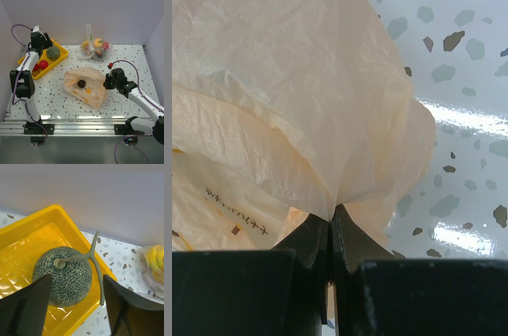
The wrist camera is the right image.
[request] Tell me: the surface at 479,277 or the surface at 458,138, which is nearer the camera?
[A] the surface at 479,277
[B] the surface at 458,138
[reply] A
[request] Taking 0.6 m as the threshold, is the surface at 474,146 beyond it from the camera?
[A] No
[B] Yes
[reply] A
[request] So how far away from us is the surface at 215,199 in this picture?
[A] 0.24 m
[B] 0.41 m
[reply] A
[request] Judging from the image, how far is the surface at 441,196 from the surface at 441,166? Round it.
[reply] 0.03 m.
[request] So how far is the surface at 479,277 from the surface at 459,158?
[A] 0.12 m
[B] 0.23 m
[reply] B
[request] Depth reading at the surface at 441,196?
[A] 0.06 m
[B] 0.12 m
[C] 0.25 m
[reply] C
